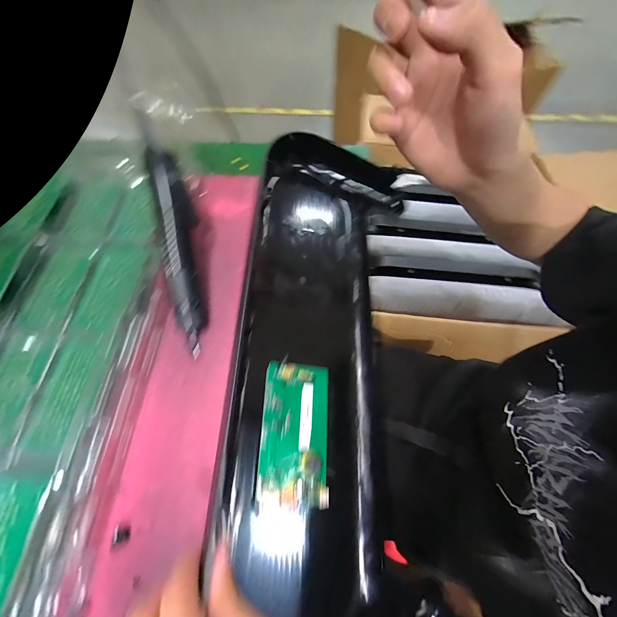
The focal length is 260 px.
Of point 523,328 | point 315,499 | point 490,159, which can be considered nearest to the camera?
point 490,159

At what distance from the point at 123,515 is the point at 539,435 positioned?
15.37 inches

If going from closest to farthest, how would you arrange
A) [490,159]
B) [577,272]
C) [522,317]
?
[490,159] < [577,272] < [522,317]

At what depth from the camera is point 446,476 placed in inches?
14.23

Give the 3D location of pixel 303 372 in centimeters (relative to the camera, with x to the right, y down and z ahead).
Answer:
(-0.4, 6.0, 24.8)

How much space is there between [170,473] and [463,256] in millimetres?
743

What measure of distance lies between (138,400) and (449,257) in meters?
0.724

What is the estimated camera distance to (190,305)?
0.943 feet

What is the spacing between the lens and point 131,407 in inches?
10.62

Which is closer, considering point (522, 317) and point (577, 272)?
point (577, 272)

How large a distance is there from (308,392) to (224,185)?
0.321m

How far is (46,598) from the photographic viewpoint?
7.91 inches

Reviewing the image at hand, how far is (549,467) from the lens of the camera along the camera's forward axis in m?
0.238

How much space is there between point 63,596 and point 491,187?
1.522 ft

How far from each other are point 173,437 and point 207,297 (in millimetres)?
154

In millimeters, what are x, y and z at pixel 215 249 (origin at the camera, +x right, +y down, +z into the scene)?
(-124, -78, 351)

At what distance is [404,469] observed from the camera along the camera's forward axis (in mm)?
392

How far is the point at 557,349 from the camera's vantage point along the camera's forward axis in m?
0.278

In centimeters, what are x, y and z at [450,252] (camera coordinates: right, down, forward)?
(36.9, -14.5, 68.6)

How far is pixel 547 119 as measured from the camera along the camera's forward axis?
4.552 feet

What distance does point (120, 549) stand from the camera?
0.228 metres

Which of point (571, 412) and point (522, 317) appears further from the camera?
point (522, 317)

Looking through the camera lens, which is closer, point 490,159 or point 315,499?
point 490,159
